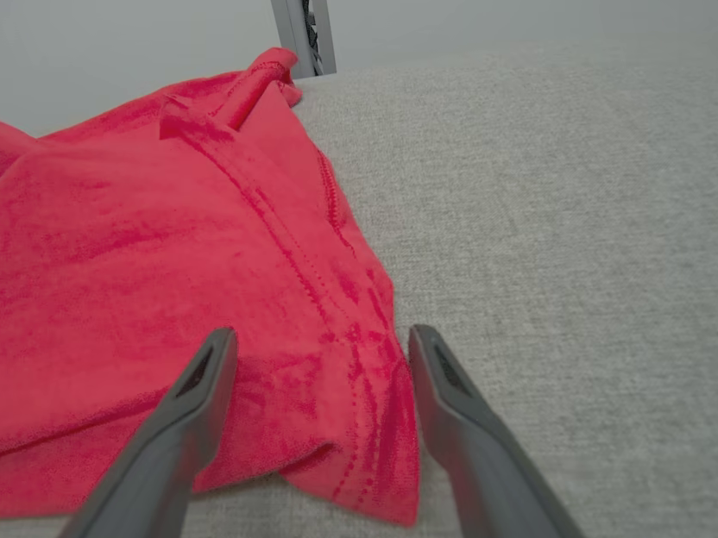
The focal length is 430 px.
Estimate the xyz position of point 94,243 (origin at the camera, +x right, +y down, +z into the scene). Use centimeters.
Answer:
(-8.8, -0.9, 13.5)

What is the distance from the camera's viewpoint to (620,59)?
0.252m

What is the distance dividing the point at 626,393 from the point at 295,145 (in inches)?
5.69

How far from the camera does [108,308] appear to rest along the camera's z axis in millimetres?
122

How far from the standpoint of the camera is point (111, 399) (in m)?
0.100

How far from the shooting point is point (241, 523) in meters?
0.091

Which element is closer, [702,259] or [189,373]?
[189,373]

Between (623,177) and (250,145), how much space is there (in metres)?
0.146

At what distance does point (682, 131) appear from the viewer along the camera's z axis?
0.617ft

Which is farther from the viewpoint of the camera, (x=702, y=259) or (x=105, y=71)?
(x=105, y=71)

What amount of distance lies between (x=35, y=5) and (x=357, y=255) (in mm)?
631

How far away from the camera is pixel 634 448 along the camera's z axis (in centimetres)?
9.7

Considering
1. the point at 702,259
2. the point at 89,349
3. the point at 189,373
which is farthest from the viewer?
the point at 702,259

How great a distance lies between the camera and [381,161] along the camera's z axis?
193 millimetres

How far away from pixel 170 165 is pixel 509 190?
137mm

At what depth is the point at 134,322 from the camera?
11.8 centimetres

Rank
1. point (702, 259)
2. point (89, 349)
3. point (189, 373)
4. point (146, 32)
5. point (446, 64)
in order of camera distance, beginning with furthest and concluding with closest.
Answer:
point (146, 32) > point (446, 64) > point (702, 259) > point (89, 349) > point (189, 373)

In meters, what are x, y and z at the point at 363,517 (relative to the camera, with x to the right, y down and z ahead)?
(0.001, 0.055, 0.091)

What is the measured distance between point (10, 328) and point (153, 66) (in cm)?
55.2

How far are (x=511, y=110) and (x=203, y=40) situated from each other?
18.80 inches

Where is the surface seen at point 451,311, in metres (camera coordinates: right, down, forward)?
(0.027, 0.013, 0.128)

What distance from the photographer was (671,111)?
0.201 meters
